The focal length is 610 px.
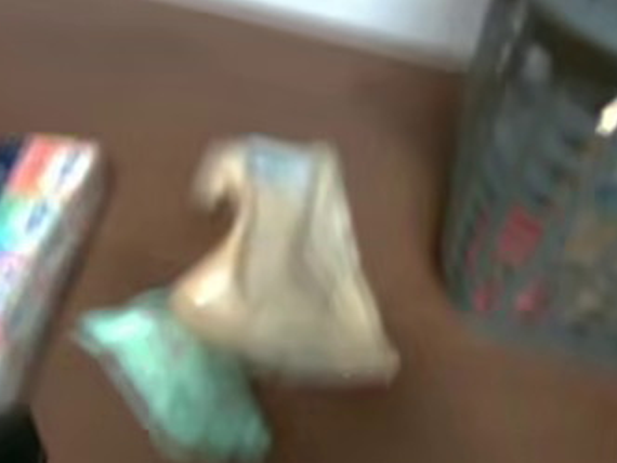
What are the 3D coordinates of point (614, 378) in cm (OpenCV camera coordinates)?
(23.1, 11.1, 44.5)

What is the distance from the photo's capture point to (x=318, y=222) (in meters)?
0.488

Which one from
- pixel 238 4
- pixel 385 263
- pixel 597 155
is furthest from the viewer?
pixel 238 4

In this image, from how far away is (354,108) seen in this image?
23.96 inches

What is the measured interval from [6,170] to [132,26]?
0.283 m

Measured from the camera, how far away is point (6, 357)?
356mm

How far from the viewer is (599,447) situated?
0.410 metres

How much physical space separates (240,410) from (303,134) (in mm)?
288

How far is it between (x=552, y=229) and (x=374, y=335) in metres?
0.164

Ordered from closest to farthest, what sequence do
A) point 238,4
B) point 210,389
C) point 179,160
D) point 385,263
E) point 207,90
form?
point 210,389
point 385,263
point 179,160
point 207,90
point 238,4

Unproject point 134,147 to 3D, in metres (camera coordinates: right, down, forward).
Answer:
(-0.153, -0.074, 0.539)

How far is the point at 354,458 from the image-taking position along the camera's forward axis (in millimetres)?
388

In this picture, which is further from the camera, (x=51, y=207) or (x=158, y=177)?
(x=158, y=177)

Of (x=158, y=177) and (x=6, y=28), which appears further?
(x=6, y=28)

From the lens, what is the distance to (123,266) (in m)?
0.461

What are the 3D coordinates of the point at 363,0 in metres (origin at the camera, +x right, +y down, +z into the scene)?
(0.061, -0.253, 0.659)

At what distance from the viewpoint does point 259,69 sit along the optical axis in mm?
630

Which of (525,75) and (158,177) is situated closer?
(525,75)

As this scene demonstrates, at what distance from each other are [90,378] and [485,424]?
0.269 metres

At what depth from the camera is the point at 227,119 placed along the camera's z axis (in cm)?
57.6

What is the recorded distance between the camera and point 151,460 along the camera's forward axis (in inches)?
14.68

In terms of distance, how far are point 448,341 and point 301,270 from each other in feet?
0.402

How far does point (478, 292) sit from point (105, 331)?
0.804 ft
